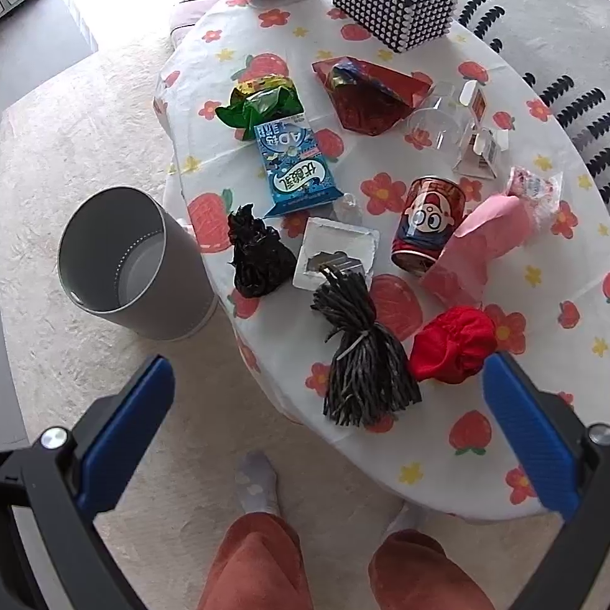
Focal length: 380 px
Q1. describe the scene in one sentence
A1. A gripper's view looks down on a round table with a strawberry-and-flower cloth, scattered with wrappers, a can and crumpled bits, with a grey bin beside it and someone's legs below.

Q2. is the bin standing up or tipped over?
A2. It's standing upright on the floor.

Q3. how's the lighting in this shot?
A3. It's bright daylight, with the floor at the top left looking washed out.

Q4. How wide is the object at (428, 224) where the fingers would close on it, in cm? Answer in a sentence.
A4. Side to side, the width of the object at (428, 224) is about 5 centimeters.

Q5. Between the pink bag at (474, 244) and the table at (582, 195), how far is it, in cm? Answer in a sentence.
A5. The actual distance between the table at (582, 195) and the pink bag at (474, 244) is close to 24 centimeters.

